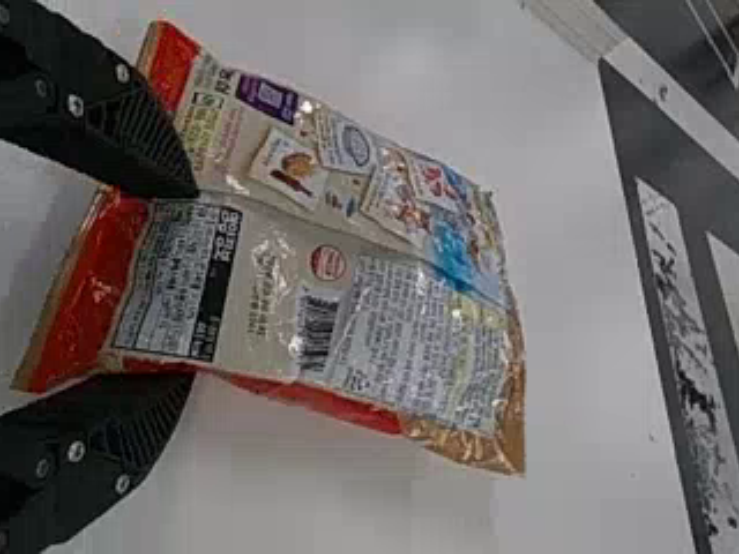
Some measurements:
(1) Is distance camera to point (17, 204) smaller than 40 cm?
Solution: yes
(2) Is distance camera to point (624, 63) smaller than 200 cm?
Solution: no
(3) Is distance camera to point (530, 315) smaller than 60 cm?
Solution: yes
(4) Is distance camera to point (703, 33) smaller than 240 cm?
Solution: no
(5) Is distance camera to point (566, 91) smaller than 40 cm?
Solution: no
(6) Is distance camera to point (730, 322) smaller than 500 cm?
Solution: yes
